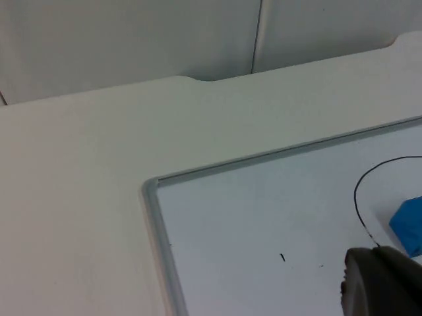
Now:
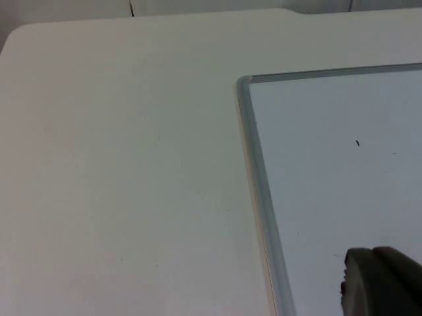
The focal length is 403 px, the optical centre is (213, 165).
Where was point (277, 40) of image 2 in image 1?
[181, 122]
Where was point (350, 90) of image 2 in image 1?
[265, 183]
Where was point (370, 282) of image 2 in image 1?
on the gripper
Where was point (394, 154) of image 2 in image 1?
[320, 265]
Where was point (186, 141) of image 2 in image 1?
[89, 288]
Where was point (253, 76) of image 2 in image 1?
[159, 179]
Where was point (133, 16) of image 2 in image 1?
[6, 104]
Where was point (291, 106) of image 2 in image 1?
[206, 215]
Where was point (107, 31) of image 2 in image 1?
out of view
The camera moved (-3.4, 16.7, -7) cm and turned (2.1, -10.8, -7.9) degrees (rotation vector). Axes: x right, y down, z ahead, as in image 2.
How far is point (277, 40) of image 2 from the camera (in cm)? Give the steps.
Same point in image 1: (181, 122)
Lens distortion: small
Corrected for the turn = (181, 122) rotated by (-2.1, 10.8, 7.9) degrees = (262, 138)
Disparity in y = 138 − 40 = 98 px
Pixels from centre = 138 − 165 = -27 px
Depth = (focal length × move down − pixels from centre × move ahead) ÷ disparity = (403 × 16.7 − (-27) × (-7)) ÷ 98 = (6730.1 − 189) ÷ 98 = 6541.1 ÷ 98 = 66.7 cm
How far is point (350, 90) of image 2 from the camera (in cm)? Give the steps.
Same point in image 1: (265, 183)
Lens distortion: small
Corrected for the turn = (265, 183) rotated by (-2.1, 10.8, 7.9) degrees = (341, 212)
Disparity in y = 212 − 90 = 122 px
Pixels from centre = 212 − 165 = 47 px
Depth = (focal length × move down − pixels from centre × move ahead) ÷ disparity = (403 × 16.7 − 47 × (-7)) ÷ 122 = (6730.1 − (-329)) ÷ 122 = 7059.1 ÷ 122 = 57.9 cm
